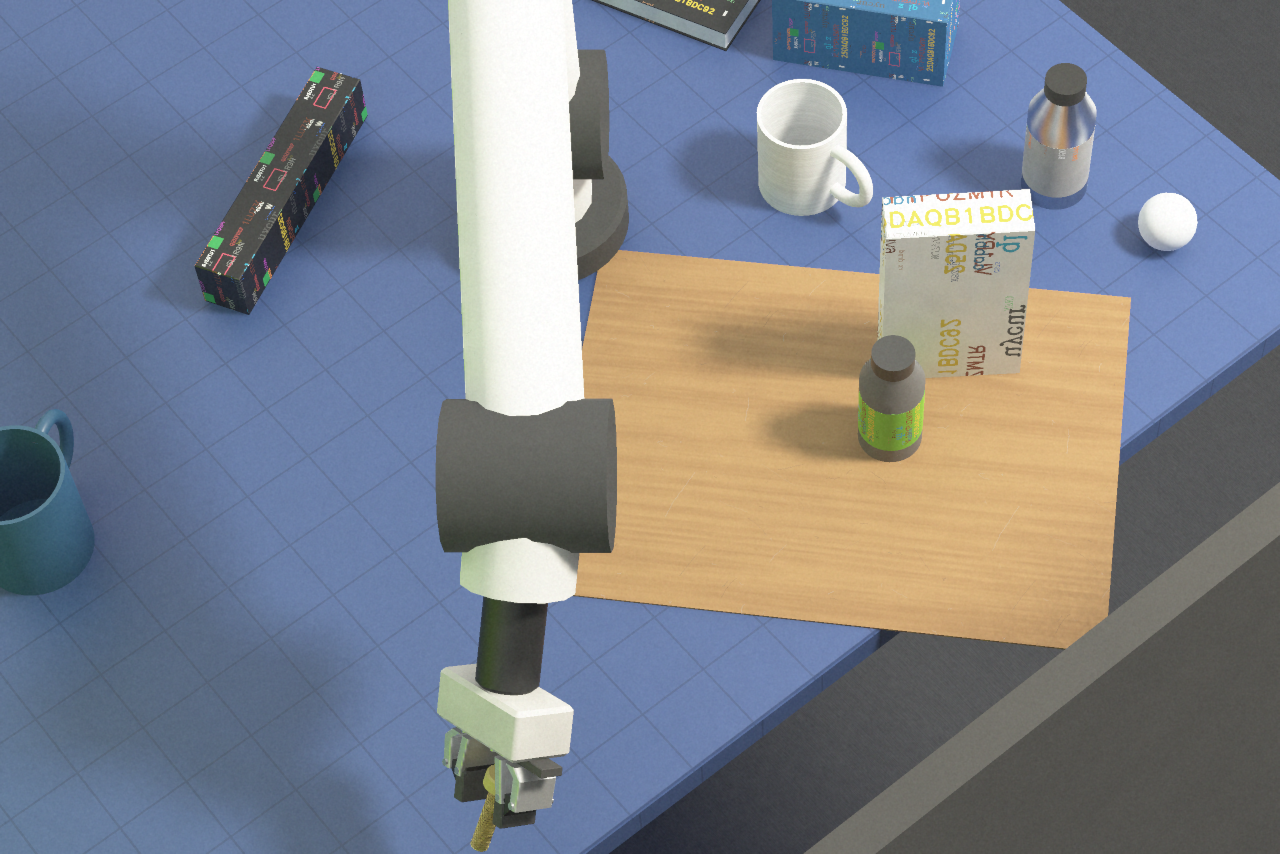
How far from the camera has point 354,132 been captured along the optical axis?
7.164 feet

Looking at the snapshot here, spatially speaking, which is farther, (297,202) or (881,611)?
(297,202)

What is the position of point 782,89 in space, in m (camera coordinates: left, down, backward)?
(-0.106, -0.251, -2.094)

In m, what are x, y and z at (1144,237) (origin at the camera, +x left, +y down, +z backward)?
(-0.371, -0.139, -2.074)

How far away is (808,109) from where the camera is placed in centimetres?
211.8

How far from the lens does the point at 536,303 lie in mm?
1701

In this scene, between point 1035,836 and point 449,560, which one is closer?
point 1035,836

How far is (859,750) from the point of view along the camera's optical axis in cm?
291.5

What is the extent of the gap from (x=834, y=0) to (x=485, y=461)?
629 millimetres

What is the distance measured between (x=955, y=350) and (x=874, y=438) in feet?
0.299

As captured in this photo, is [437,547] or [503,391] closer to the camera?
[503,391]

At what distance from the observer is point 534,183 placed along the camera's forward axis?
171.6 centimetres

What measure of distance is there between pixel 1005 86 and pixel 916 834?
1059 mm

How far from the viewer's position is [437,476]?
167.1 cm

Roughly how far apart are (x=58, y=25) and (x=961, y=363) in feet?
2.592

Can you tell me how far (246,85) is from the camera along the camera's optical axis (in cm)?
222.3

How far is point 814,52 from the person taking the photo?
2.189m
